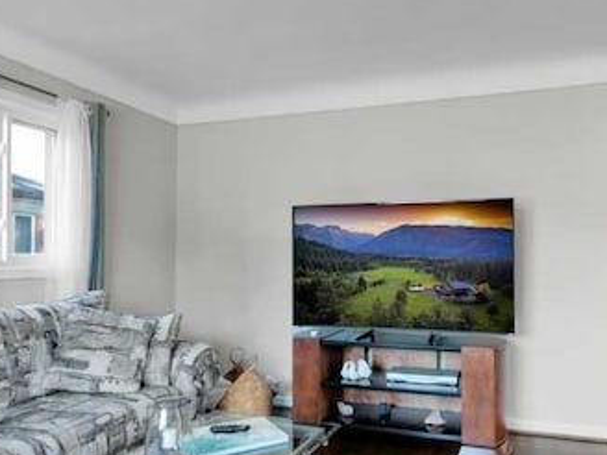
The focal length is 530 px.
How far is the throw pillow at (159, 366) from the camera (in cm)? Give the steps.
Edge pixels: (161, 340), (156, 387)
Actual size ≈ 26.5 cm
Size in the image = √((161 - 156)² + (387 - 340)²) = 47 px
Depth = focal length × actual size / size in the image = 530 × 26.5 / 47 = 298.8 cm
